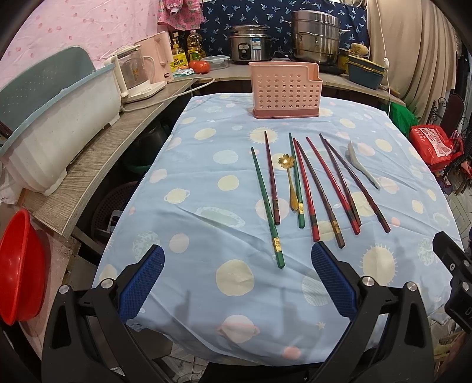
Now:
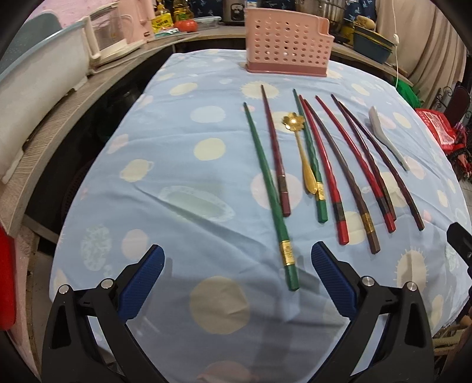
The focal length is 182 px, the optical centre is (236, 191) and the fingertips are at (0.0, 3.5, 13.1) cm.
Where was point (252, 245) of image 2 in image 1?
[255, 241]
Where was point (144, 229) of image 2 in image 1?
[186, 233]
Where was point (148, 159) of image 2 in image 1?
[185, 189]
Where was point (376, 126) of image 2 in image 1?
[352, 157]
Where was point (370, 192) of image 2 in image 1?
[340, 207]
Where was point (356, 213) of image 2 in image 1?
[327, 221]
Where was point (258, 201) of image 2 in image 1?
[259, 215]
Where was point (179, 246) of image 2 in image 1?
[209, 242]
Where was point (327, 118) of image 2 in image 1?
[313, 155]
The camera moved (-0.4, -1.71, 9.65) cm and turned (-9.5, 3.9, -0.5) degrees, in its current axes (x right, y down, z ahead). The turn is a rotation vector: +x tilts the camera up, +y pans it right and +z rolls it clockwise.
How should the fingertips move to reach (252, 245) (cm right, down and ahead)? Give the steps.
Same point in image 1: (255, 241)
Lens distortion: small
Without the rotation = (255, 241) rotated by (9.5, -3.9, 0.5) degrees = (242, 210)
Shift in y = 210 - 245 = -35 px
Pixels from centre = 210 - 191 = 19 px
Depth = (focal length · move down - pixels from centre · move ahead) / shift = (182 · (-1.71) - 19 · 9.65) / (-35) = (-311.22 - 183.35) / (-35) = -494.57 / (-35) = 14.1 cm
Right of the camera ≈ 1.3 cm
Down from the camera ≈ 4.4 cm
From the fingertips = (right, down, depth) - fingertips = (1.3, 4.4, 14.1) - (0.0, 3.5, 13.1) = (1.3, 0.9, 1.0) cm
Would the fingertips close on that exact spot? maybe
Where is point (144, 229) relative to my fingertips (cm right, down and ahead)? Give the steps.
Same point in image 1: (186, 233)
Lens distortion: too large to triangulate
Depth ≈ 14.8 cm
Right of the camera ≈ -8.3 cm
Down from the camera ≈ 3.5 cm
From the fingertips = (right, down, depth) - fingertips = (-8.3, 3.5, 14.8) - (0.0, 3.5, 13.1) = (-8.3, 0.0, 1.7) cm
Would the fingertips close on that exact spot? no
